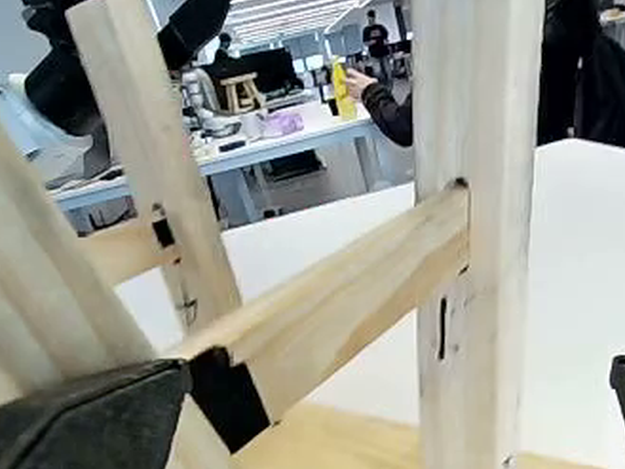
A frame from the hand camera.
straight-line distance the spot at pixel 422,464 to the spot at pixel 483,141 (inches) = 5.4
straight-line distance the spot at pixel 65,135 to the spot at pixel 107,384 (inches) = 15.7
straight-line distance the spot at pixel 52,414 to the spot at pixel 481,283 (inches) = 6.2
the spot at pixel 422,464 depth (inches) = 9.3
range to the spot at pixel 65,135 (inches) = 17.5
